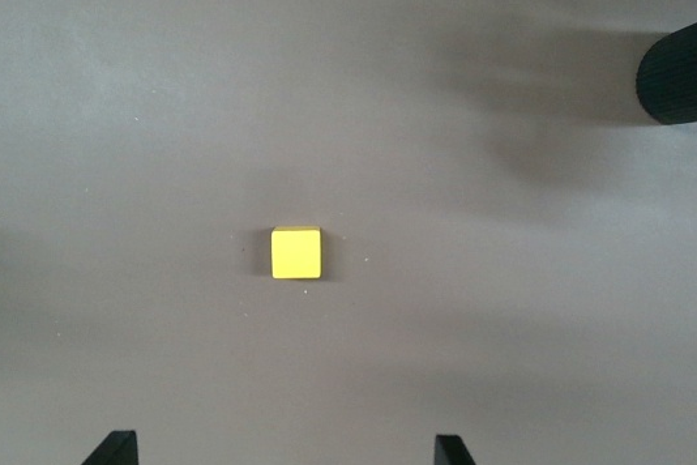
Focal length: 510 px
If I'm looking through this camera, how far away is the yellow block @ 296,244? Tell me briefly.
Seen from the camera, the yellow block @ 296,244 lies at a depth of 0.522 m.
Would a ruler show the yellow block @ 296,244 as wider than 0.1 m? Return a boolean.
false
